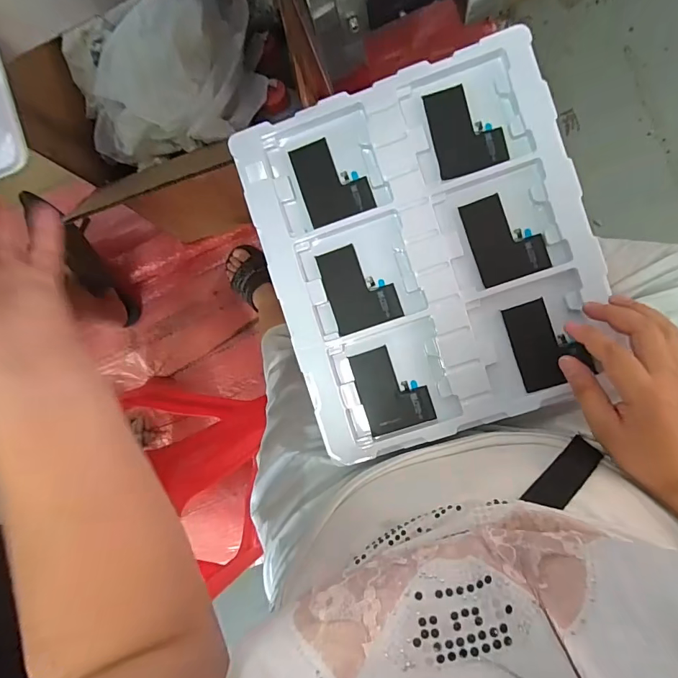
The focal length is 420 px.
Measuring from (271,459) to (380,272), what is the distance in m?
0.252

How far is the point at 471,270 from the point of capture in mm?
368

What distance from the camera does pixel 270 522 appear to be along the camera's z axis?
0.445 meters

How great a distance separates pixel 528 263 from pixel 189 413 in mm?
782

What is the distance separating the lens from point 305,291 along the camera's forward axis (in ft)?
1.275

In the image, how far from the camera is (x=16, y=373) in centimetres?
21.9

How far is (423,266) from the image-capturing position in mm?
368

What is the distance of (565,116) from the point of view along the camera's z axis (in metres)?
0.891

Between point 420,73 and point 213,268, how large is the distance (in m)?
0.719

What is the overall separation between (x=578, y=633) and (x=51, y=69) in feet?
2.993

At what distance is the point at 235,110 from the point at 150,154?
156mm

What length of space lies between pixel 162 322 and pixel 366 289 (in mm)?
793

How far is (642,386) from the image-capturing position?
10.75 inches

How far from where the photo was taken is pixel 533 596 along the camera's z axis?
16.4 centimetres

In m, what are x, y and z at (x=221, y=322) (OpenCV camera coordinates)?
(-0.276, -0.038, 1.033)

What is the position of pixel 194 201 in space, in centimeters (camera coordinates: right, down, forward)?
(-29.0, -28.0, 89.6)

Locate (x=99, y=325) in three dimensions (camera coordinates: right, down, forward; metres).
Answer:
(-0.533, -0.029, 0.995)

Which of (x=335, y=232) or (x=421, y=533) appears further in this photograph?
(x=335, y=232)

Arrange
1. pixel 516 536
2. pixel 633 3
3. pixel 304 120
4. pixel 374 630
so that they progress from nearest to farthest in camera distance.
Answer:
pixel 374 630 → pixel 516 536 → pixel 304 120 → pixel 633 3

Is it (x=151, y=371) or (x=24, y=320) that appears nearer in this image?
(x=24, y=320)

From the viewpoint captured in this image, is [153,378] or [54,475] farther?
[153,378]

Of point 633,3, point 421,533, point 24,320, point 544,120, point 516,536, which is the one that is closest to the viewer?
point 516,536

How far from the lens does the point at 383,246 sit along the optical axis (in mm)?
383
